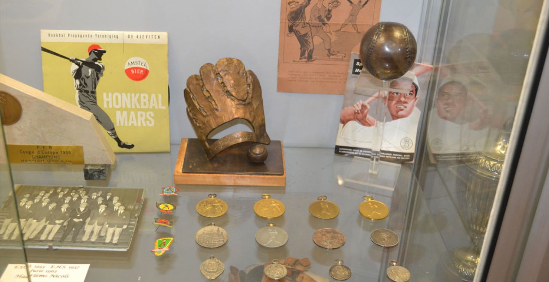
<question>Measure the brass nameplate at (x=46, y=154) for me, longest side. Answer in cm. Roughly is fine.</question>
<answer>10 cm.</answer>
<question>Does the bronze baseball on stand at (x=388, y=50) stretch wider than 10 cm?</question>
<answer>No.</answer>
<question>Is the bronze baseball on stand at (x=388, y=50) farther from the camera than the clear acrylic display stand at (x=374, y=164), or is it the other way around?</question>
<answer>The clear acrylic display stand.</answer>
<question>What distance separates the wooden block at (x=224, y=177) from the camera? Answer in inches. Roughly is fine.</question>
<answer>37 in.</answer>
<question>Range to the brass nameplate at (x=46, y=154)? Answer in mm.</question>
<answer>931 mm.</answer>
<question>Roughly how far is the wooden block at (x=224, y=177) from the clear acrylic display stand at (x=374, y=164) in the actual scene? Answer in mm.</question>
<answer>218 mm.</answer>
